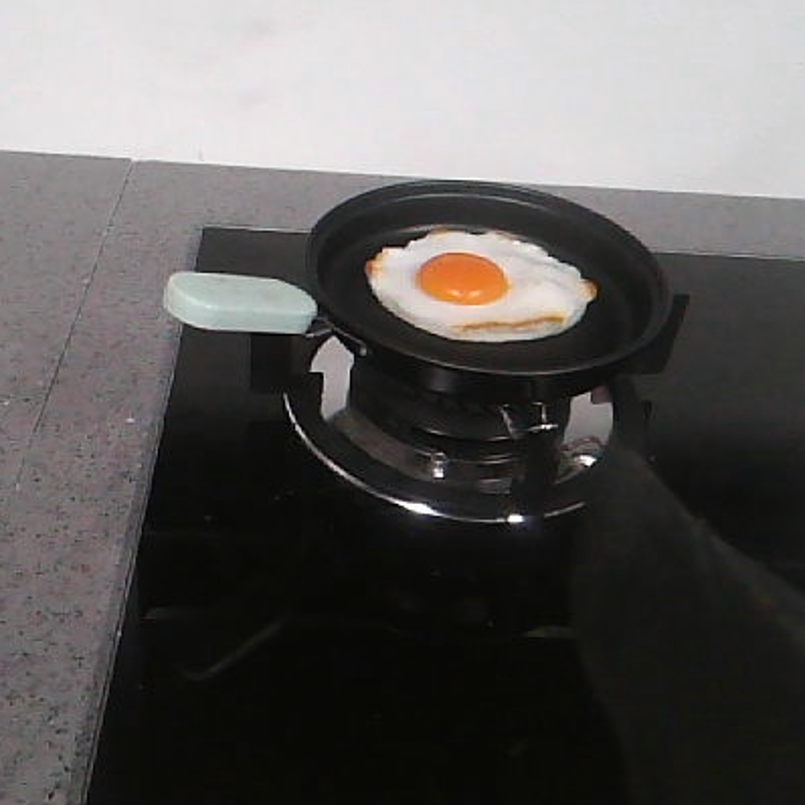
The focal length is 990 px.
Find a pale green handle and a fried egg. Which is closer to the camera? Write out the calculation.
Pale green handle: pixel (209, 300), depth ~ 36.7 cm
Fried egg: pixel (488, 288), depth ~ 45.7 cm
Depths: 36.7 < 45.7
Closer to the camera: pale green handle
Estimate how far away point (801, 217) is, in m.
0.71
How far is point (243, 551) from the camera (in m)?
0.42
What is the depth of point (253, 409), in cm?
49.5
